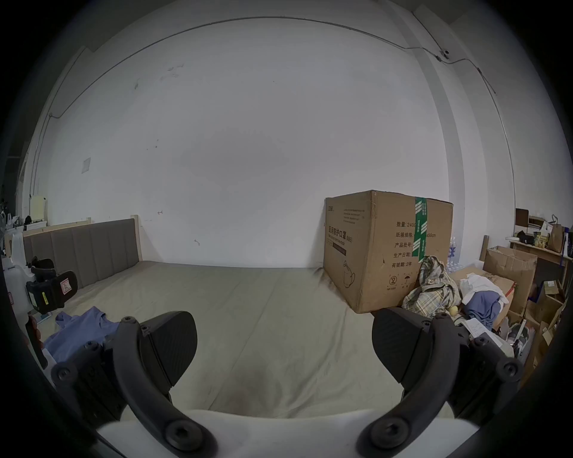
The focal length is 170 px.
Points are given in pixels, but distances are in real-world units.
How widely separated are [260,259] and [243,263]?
0.426 feet

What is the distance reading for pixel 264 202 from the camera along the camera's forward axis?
1134 millimetres

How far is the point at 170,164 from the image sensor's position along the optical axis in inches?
41.20

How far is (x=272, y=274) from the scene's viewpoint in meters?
1.054

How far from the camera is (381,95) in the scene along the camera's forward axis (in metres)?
1.044

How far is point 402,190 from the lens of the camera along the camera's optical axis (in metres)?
1.170

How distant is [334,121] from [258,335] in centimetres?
137.7

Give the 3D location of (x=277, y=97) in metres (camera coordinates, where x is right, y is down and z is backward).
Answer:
(-0.067, -1.003, -1.028)

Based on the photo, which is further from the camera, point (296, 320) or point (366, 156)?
point (366, 156)

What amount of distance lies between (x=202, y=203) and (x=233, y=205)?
23.4 cm

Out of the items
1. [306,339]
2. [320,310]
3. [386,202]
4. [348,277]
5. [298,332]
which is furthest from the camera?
[348,277]

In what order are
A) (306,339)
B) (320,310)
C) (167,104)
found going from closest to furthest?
(306,339), (320,310), (167,104)

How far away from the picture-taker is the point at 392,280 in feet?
1.965

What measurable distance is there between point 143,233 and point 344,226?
4.998 ft

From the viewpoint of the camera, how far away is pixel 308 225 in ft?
3.849

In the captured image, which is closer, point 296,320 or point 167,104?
point 296,320

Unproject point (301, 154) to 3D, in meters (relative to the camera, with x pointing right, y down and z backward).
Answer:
(0.105, -0.521, -1.101)

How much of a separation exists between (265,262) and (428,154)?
5.840ft

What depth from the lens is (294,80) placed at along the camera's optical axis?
1009 millimetres

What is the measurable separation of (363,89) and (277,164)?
107.1 cm

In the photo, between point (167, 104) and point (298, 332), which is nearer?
point (298, 332)

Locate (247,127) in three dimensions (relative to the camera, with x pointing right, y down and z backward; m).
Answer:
(-0.283, -0.733, -1.052)

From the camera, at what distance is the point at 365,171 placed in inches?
44.73
